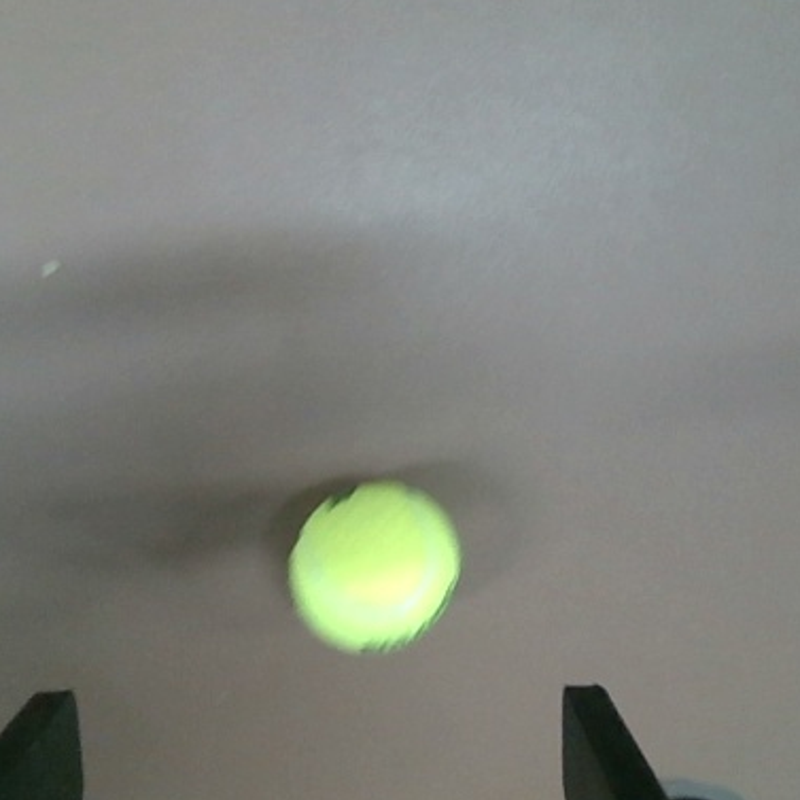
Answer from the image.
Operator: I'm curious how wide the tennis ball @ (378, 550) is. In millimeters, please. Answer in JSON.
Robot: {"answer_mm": 66}
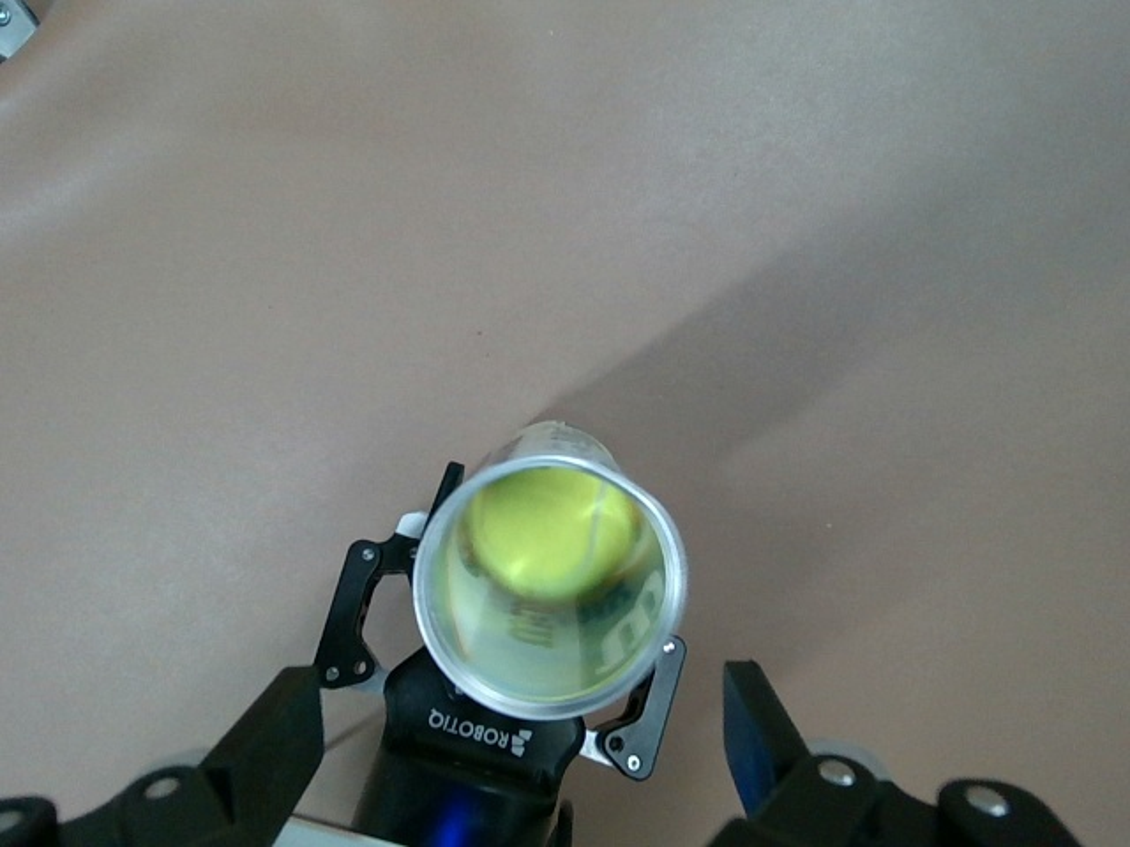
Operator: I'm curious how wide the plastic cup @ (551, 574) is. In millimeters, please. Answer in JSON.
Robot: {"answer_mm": 74}
